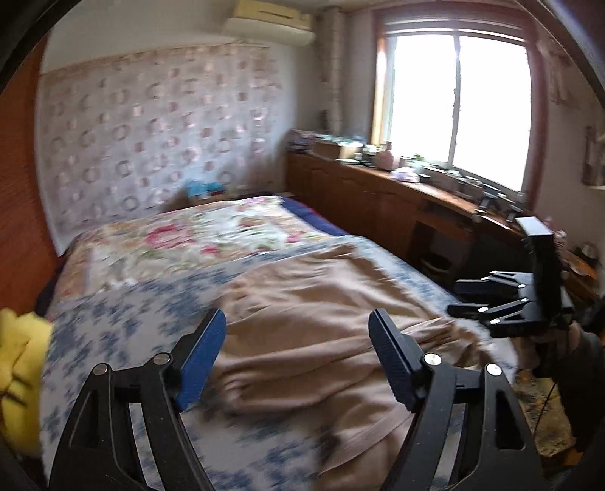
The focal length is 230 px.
(1) Pick the farther one: the surface at x=143, y=100 or the surface at x=251, y=146.
Solution: surface at x=251, y=146
(2) Distance from the surface at x=302, y=132 to the surface at x=138, y=192 (m)? Number only.
Solution: 1.58
(3) Please report the distance between the lens and the surface at x=138, y=192. In m, please. Number only.
Solution: 1.60
(4) I want to know how far the surface at x=336, y=185 is from the camera. In m, please. Number only.
Solution: 1.83
(5) Along the viewing direction, how far away is the surface at x=345, y=113 (m)? Number only.
Solution: 1.96
(6) How far does the surface at x=234, y=119 lie from the point of view of this shot (m)? Number only.
Solution: 1.79
